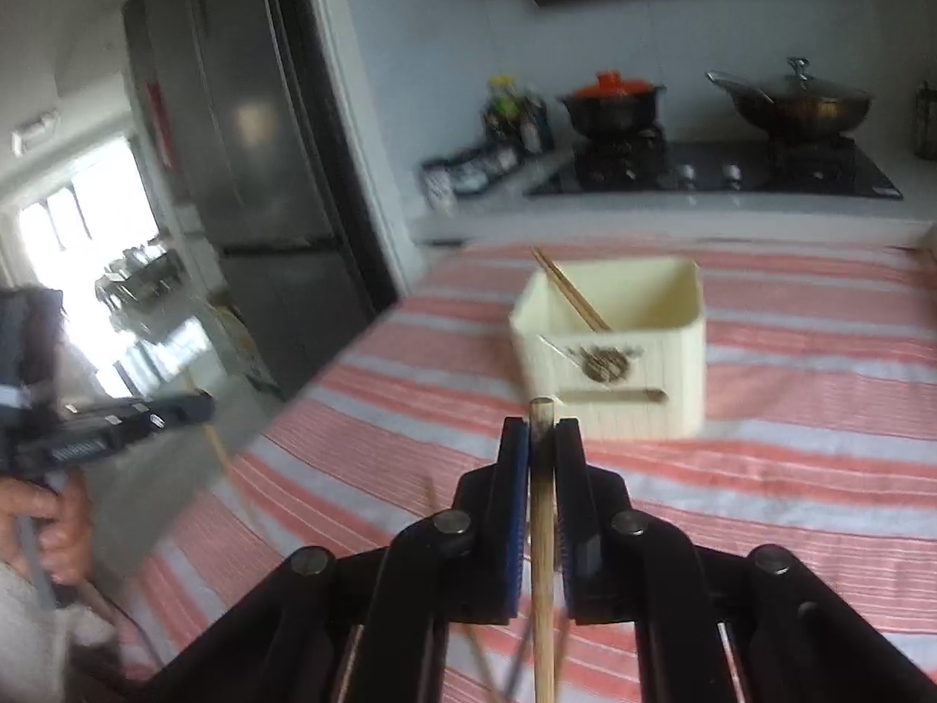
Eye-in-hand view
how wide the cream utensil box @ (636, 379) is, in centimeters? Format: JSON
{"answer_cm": 15.3}
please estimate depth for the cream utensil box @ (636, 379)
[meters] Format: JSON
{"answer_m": 0.370}
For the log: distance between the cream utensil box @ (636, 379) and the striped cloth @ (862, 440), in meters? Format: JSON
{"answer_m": 0.224}
